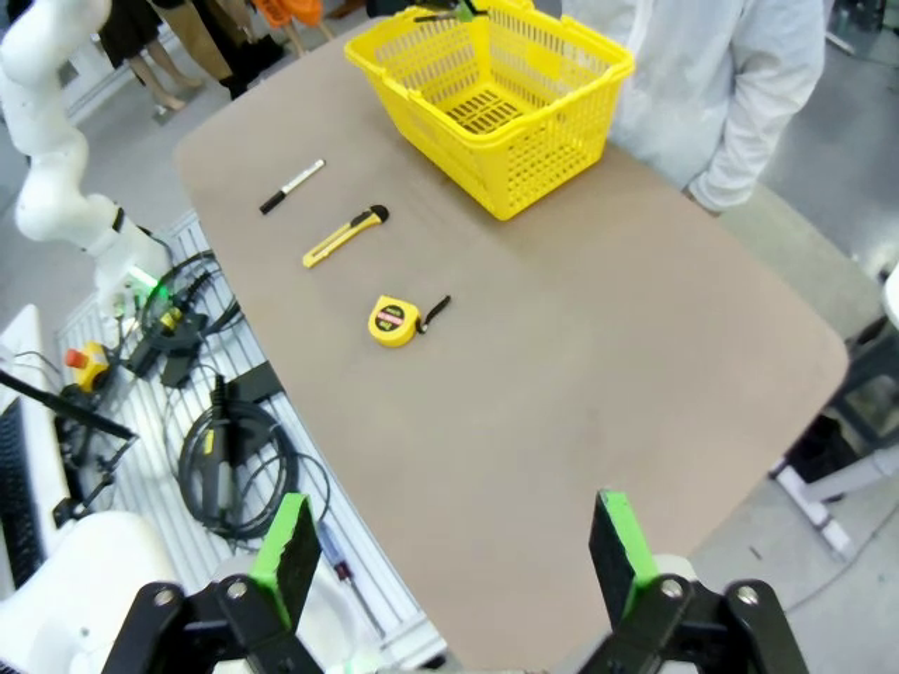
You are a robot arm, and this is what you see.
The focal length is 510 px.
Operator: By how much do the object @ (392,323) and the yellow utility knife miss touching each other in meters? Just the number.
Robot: 0.131
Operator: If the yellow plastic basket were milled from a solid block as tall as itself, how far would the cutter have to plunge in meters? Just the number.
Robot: 0.183
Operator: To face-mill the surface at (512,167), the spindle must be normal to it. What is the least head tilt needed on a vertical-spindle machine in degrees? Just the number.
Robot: 81
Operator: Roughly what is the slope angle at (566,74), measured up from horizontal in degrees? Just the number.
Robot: 82
